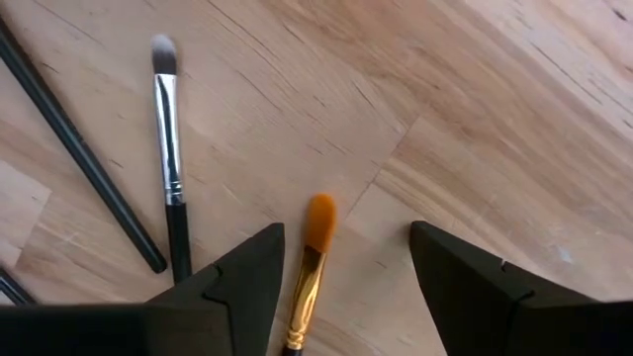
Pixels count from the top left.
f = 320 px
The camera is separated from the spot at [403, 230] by 111 mm.
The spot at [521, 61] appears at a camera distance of 99 mm.
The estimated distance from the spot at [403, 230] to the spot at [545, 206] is 49 mm.
